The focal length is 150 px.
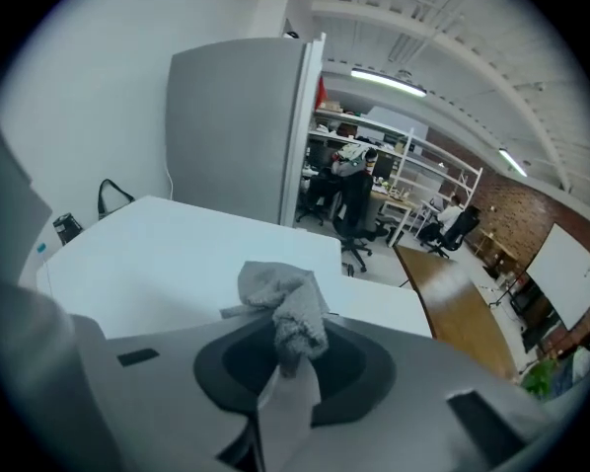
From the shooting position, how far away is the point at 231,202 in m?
0.612

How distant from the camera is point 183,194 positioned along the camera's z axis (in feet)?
2.000

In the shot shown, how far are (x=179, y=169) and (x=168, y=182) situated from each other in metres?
0.137

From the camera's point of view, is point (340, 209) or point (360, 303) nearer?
point (360, 303)

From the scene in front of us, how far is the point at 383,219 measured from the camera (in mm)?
1577

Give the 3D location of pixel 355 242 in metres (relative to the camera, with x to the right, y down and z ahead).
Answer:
(0.891, 0.093, 2.083)

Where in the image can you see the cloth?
[281,298]

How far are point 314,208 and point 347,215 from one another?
1272 millimetres

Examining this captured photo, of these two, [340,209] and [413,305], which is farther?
[340,209]

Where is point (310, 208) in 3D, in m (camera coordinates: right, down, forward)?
(0.290, -0.518, 2.786)

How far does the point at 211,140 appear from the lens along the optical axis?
1.553 ft

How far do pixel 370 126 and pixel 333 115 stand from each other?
805mm

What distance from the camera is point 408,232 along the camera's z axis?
111.00 inches

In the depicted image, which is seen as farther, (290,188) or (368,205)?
(368,205)

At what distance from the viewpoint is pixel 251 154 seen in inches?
19.58

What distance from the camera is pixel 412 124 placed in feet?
7.663

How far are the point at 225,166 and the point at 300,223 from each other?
2.066 m

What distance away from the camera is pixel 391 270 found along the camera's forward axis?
190.3 cm
